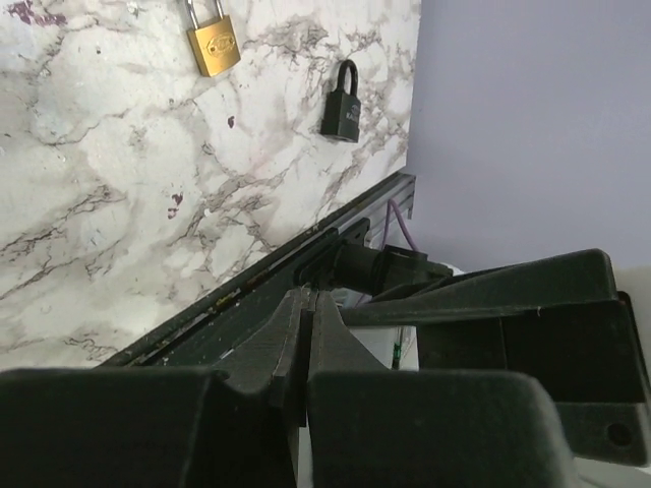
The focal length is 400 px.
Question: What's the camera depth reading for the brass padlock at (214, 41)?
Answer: roughly 27.7 cm

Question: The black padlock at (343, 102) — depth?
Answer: roughly 43.8 cm

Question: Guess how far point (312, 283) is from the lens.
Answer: roughly 50.4 cm

